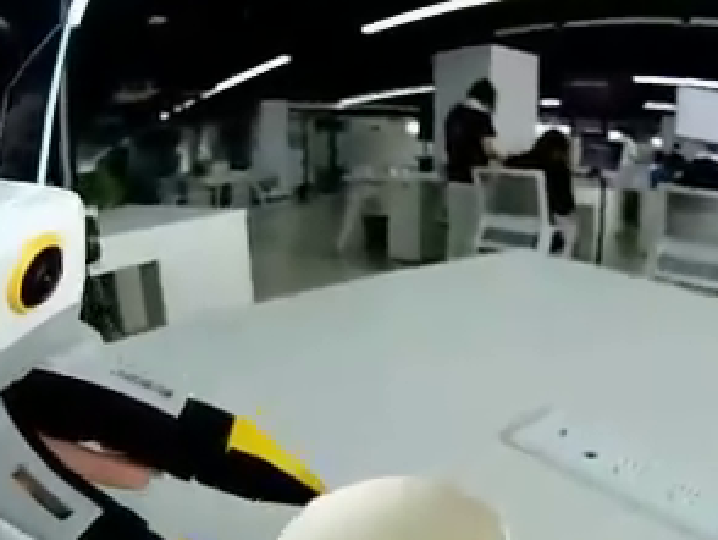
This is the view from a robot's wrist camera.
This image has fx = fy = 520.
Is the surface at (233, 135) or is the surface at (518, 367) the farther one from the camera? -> the surface at (233, 135)
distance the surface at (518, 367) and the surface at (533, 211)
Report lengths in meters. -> approx. 2.51 m
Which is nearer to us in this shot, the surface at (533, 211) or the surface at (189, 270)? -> the surface at (189, 270)
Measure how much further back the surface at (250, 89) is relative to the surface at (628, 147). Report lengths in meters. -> approx. 1.96 m
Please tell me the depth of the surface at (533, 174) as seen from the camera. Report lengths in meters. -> approx. 2.72 m
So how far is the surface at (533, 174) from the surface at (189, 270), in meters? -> approx. 1.85 m
